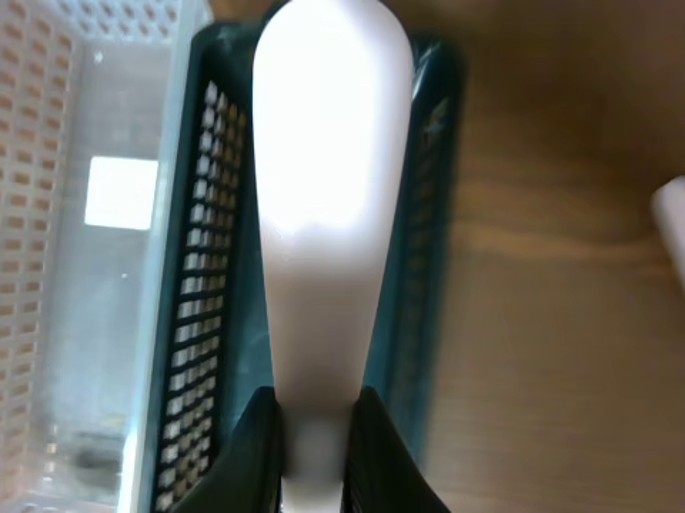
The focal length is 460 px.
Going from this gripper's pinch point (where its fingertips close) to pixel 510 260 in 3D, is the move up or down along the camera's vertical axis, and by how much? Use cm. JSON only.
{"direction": "up", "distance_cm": 3.2}

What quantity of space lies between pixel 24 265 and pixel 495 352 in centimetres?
29.1

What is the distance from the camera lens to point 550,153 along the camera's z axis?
28.8 centimetres

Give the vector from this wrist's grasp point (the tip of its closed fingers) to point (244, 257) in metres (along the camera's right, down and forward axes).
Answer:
(-0.055, -0.034, 0.193)

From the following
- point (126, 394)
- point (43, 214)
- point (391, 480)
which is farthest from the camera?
point (126, 394)

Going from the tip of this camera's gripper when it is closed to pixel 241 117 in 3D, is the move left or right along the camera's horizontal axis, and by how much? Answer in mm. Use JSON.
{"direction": "left", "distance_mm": 53}

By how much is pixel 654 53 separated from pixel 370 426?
12.33 inches

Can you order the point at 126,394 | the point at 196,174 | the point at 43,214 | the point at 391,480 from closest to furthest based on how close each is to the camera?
the point at 391,480 → the point at 196,174 → the point at 43,214 → the point at 126,394

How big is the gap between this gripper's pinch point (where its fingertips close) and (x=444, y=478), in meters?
0.230

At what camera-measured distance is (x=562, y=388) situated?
0.940ft

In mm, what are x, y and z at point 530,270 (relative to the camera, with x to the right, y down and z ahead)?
(113, 8, 288)

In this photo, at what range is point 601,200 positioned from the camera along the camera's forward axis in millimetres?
286

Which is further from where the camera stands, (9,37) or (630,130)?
(630,130)

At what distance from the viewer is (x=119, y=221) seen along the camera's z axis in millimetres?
298

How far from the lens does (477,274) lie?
0.949 ft

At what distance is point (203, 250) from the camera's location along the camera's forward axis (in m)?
0.240

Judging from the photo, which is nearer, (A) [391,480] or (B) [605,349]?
(A) [391,480]

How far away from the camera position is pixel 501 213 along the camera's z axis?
0.289 meters

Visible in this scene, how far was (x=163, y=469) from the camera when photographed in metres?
0.217

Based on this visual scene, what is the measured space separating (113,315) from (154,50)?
17.9 centimetres

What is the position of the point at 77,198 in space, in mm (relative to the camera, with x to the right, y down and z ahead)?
(-178, -39, 298)

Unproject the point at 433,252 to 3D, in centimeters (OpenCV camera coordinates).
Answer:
(4.2, -0.2, 21.9)

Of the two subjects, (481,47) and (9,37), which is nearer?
(9,37)

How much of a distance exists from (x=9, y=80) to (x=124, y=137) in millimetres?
71

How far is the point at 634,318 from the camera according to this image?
28.5 centimetres

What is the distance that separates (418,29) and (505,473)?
0.280m

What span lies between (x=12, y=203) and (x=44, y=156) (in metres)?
0.037
